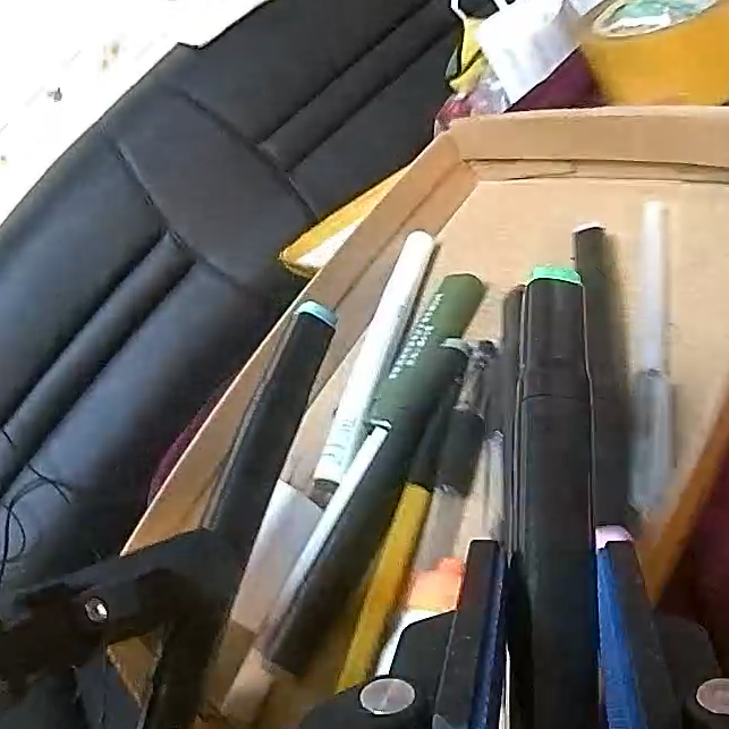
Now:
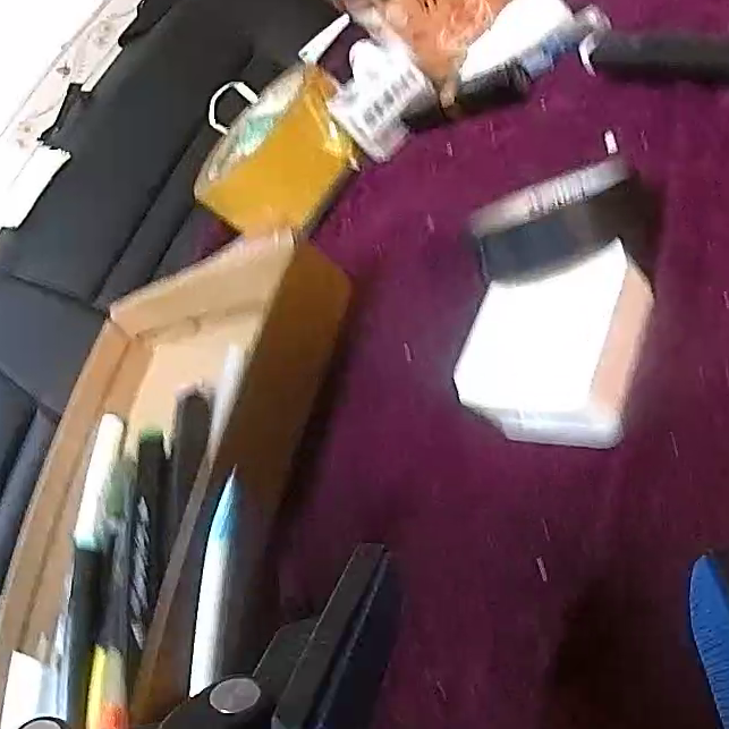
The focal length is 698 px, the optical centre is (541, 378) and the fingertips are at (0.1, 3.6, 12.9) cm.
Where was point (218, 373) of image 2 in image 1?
[634, 222]
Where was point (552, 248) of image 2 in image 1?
out of view
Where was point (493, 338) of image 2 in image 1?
out of view
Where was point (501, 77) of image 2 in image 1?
out of view
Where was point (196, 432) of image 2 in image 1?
[616, 274]
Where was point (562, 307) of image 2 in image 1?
out of view
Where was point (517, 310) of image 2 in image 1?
out of view
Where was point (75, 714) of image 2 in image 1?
[347, 559]
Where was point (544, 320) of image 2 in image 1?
out of view
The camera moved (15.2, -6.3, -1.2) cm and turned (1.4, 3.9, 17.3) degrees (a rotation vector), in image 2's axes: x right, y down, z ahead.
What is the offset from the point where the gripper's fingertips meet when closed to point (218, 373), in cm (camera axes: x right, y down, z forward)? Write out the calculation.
Match in image 1: (634, 222)
Lens distortion: too large to triangulate
Depth ≈ 31.4 cm
Right of the camera ≈ -15.7 cm
Down from the camera ≈ -0.2 cm
Offset = (right, down, depth) − fingertips = (-15.7, -0.2, 31.4) − (0.1, 3.6, 12.9) = (-15.8, -3.8, 18.5) cm
Between the fingers? no
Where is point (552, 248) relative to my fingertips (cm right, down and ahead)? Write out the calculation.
Match in image 1: out of view, so can't triangulate
Depth ≈ 19.4 cm
Right of the camera = (x − centre x) × depth / focal length = (552 − 541) × 19.4 / 698 = 0.3 cm
Down from the camera = (y − centre y) × depth / focal length = (248 − 378) × 19.4 / 698 = -3.6 cm
Offset = (right, down, depth) − fingertips = (0.3, -3.6, 19.4) − (0.1, 3.6, 12.9) = (0.2, -7.2, 6.5) cm
Between the fingers? no
